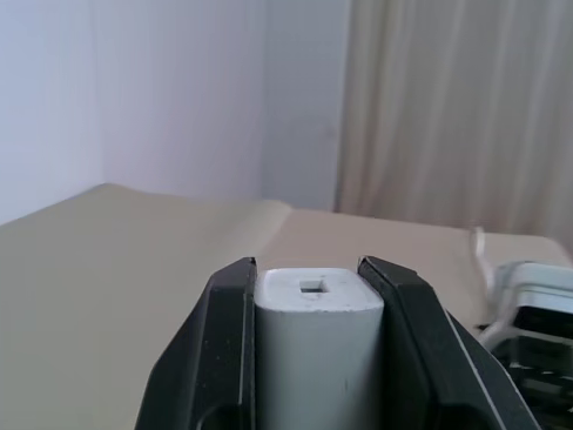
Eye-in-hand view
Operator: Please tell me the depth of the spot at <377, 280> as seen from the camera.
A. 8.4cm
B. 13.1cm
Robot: A. 8.4cm
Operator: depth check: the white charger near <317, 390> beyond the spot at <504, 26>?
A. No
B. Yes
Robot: A. No
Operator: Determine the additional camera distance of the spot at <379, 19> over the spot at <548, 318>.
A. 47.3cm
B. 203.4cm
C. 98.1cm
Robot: C. 98.1cm
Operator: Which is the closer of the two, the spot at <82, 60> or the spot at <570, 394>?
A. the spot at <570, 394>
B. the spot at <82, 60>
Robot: A. the spot at <570, 394>
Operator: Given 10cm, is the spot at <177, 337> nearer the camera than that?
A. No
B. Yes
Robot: B. Yes
